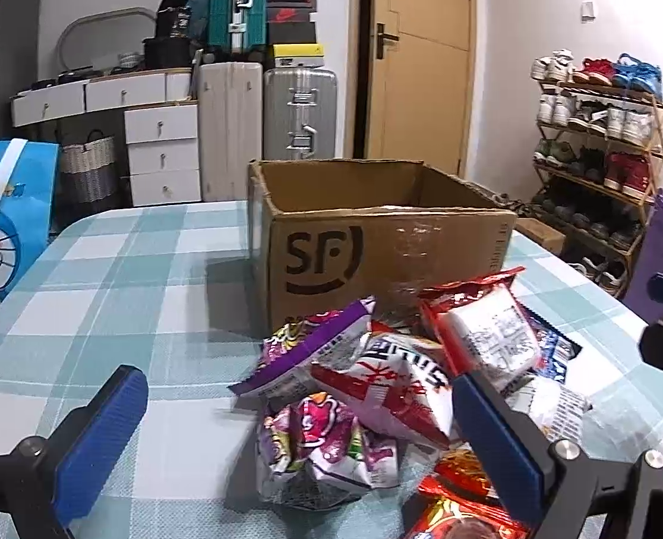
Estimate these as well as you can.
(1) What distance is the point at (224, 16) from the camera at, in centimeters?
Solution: 158.5cm.
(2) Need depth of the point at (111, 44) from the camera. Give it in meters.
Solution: 1.697m.
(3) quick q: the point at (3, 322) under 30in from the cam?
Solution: Yep.
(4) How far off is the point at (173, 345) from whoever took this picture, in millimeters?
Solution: 294mm.
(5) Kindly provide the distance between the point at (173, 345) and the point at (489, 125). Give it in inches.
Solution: 118.3in.
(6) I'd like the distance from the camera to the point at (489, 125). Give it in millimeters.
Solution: 2628mm.
